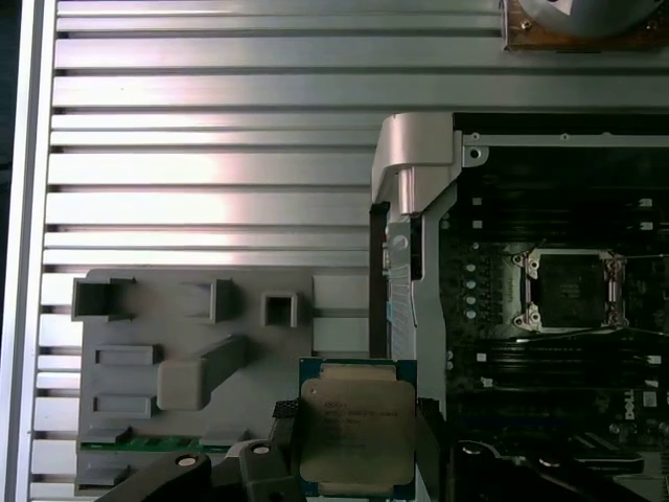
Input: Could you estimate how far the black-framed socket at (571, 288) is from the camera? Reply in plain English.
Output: The black-framed socket at (571, 288) sits about 36.8 centimeters away.
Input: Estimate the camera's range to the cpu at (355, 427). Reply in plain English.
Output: Around 15.3 centimeters.
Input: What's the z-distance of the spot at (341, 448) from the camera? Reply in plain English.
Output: Roughly 15.2 centimeters from the viewpoint.
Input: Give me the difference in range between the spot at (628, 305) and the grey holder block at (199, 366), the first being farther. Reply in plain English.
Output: 11.6 centimeters farther.
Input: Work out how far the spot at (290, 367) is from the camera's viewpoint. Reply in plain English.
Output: Depth: 38.6 centimeters.
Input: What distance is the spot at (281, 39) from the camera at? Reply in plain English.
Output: Approximately 41.5 centimeters.
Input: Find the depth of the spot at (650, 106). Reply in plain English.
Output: I'd estimate 40.0 centimeters.
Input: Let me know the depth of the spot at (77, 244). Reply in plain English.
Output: It's roughly 40.6 centimeters from the lens.
